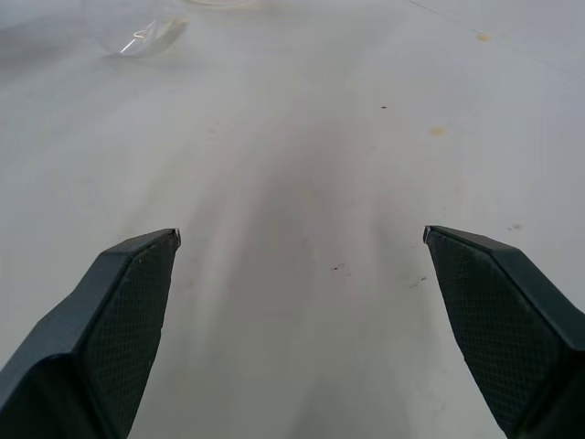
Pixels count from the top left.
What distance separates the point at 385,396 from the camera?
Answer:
About 0.121 metres
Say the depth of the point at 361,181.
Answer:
About 0.205 metres
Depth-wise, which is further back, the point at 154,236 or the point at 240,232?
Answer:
The point at 240,232
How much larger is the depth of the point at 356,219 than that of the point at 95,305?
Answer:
About 0.124 metres
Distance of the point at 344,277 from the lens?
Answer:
About 0.161 metres
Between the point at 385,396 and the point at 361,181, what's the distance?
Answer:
About 0.117 metres
